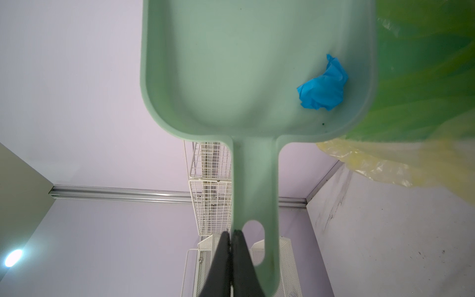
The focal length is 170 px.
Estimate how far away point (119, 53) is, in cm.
30.2
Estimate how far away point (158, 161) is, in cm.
51.7
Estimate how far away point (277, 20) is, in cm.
13.1
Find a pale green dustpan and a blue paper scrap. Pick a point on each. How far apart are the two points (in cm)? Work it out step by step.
Pale green dustpan: pixel (230, 56), depth: about 13.4 cm
Blue paper scrap: pixel (320, 93), depth: about 11.6 cm
Difference across the image: about 7.1 cm
Depth difference = 13.4 - 11.6 = 1.8 cm
Distance = sqrt(difference across the image^2 + depth difference^2) = sqrt(7.1^2 + 1.8^2) = 7.3 cm
